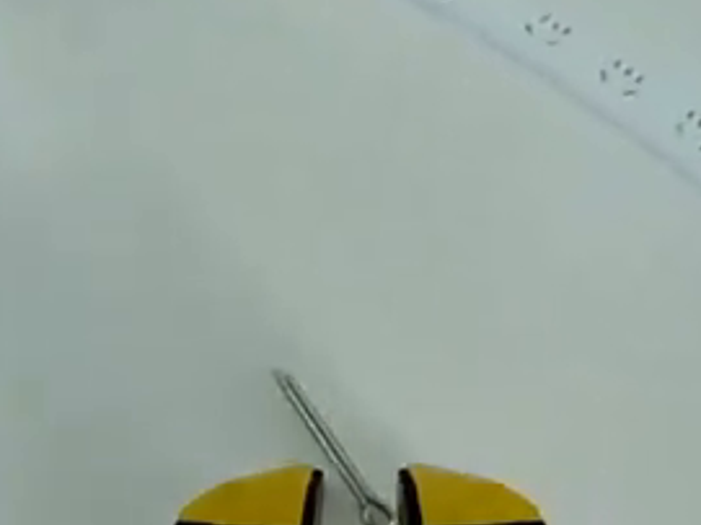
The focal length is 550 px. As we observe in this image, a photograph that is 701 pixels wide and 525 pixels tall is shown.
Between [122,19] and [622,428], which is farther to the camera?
[122,19]

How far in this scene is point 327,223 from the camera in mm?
180

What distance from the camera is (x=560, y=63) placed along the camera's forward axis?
22.6 cm

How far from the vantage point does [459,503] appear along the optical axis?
89 mm

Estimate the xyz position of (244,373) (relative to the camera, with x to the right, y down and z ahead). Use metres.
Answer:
(-0.030, 0.032, 0.153)

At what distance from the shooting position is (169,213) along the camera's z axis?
180 millimetres

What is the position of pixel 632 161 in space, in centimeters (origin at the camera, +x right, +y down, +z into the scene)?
(11.5, -3.9, 19.8)

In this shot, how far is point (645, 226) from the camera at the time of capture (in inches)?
7.18

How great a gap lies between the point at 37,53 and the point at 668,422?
308 millimetres

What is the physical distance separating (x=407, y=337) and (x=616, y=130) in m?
0.131

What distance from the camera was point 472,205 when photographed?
0.606ft

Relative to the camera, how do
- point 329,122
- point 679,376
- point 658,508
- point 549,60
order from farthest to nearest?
point 549,60 → point 329,122 → point 679,376 → point 658,508

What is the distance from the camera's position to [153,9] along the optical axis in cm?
24.1

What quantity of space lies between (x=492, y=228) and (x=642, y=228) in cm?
6.0

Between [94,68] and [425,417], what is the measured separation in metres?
0.201

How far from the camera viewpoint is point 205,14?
0.237m

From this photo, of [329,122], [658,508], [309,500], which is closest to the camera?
[309,500]

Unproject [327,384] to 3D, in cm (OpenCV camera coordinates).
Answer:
(-0.6, 3.5, 15.3)

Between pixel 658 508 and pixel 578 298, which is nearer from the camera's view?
pixel 658 508

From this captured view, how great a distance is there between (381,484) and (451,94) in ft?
0.495

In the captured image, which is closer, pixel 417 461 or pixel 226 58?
pixel 417 461

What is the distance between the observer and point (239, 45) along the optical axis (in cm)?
22.5

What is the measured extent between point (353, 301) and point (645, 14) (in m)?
0.244
